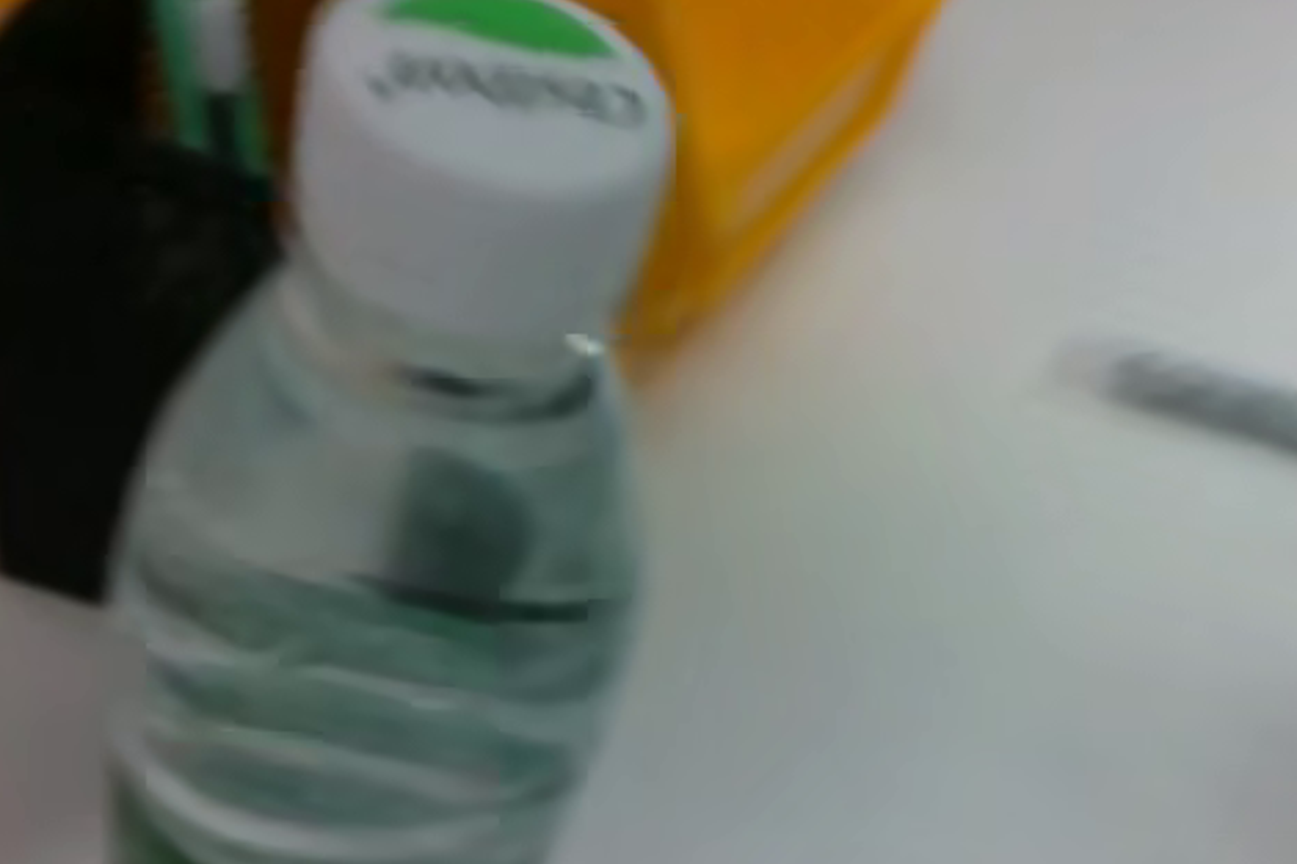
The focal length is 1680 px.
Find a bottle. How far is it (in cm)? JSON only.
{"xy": [379, 550], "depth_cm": 16.8}
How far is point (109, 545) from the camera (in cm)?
29.5
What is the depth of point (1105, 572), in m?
0.393
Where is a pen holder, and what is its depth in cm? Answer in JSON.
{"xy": [120, 241], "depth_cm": 24.3}
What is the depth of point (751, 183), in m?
0.356
